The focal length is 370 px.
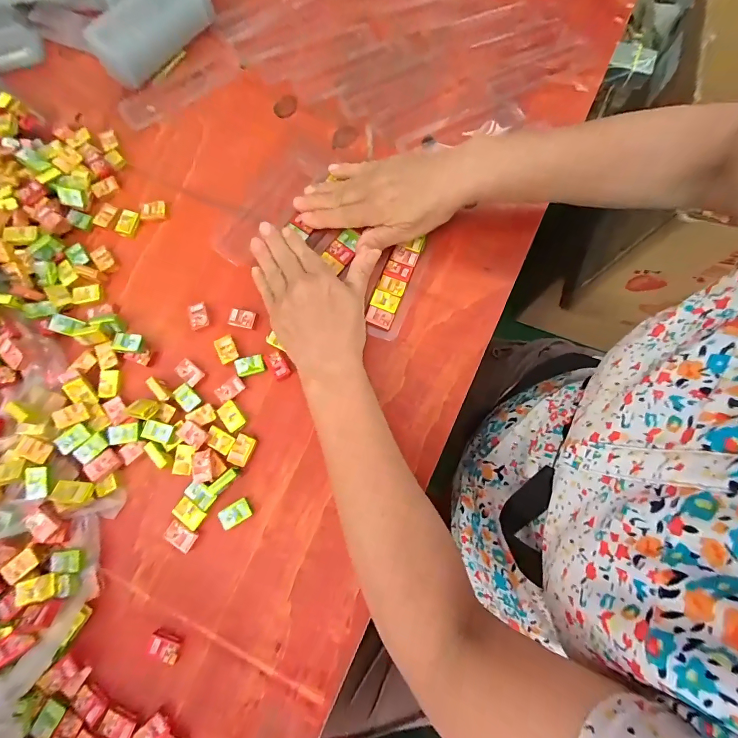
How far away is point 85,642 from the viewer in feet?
0.959

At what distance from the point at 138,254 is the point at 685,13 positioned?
1.205 metres

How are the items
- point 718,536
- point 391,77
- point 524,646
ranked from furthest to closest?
1. point 391,77
2. point 524,646
3. point 718,536

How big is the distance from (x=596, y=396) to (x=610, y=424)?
2.9 centimetres

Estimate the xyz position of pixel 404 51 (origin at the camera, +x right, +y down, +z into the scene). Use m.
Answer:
(0.040, -0.361, 0.421)

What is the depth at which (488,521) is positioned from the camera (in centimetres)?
35.9

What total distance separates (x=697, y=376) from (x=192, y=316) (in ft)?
1.273

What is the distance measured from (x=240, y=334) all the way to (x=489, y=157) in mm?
271

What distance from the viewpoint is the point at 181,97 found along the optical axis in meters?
0.420

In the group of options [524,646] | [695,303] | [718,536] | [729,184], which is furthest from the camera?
[729,184]

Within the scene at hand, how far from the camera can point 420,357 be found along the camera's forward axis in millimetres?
350

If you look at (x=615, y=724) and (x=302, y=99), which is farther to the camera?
(x=302, y=99)

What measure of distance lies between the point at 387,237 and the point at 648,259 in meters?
0.416

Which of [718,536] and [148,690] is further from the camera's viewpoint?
[148,690]

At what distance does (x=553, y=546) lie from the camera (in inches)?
9.72

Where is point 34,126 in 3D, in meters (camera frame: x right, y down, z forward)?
(-0.358, -0.259, 0.396)

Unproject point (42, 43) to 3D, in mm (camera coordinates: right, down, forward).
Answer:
(-381, -380, 432)

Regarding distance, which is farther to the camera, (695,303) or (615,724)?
(695,303)

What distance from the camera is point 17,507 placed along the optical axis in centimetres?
30.3

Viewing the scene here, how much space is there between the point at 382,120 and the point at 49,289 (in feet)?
1.254

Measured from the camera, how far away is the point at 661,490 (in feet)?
0.652

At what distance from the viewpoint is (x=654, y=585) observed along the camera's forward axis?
177 mm

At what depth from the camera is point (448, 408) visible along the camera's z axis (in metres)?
0.336
